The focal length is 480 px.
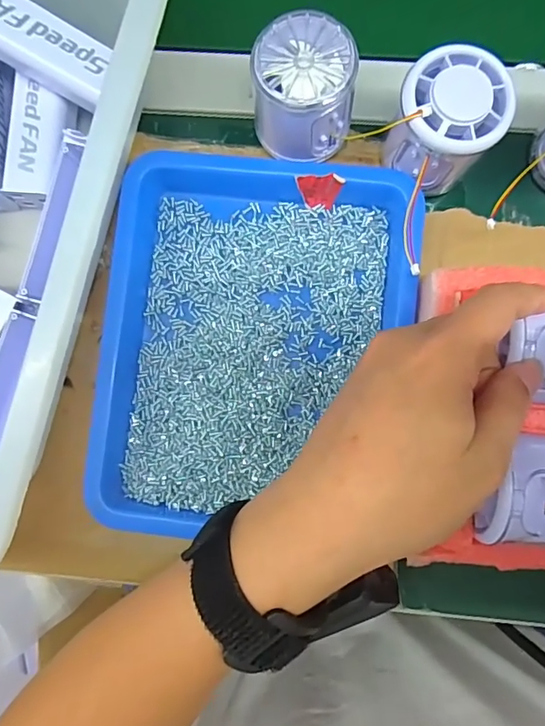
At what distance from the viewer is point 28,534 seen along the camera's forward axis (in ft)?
0.987

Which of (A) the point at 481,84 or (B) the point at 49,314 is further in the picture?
(A) the point at 481,84

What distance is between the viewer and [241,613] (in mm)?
179

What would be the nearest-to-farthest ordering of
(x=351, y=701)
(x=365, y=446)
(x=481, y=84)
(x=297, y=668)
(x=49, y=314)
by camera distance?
(x=365, y=446) < (x=49, y=314) < (x=481, y=84) < (x=351, y=701) < (x=297, y=668)

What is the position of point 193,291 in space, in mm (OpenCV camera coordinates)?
(-49, -44, 298)

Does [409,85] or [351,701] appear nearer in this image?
[409,85]

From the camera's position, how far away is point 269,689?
30.3 cm

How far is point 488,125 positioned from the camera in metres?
0.249

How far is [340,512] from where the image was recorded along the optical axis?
0.171 metres

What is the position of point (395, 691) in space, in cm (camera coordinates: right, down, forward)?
(7.1, 19.0, 27.9)

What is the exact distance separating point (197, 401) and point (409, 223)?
0.516 ft

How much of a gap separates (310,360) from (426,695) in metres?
0.202

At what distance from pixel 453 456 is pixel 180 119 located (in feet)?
0.882

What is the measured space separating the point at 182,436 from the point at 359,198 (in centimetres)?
17.9

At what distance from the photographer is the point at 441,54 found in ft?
0.805

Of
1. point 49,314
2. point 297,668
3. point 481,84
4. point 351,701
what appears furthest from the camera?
point 297,668

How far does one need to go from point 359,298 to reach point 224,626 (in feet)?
0.623

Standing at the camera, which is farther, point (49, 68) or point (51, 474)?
point (51, 474)

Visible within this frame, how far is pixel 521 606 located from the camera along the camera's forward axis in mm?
299

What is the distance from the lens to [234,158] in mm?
301

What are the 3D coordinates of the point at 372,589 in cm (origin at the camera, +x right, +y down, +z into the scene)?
(4.5, 10.2, 21.7)

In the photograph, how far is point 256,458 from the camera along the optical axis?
0.284 metres

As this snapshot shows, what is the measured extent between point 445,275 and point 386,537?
0.458ft
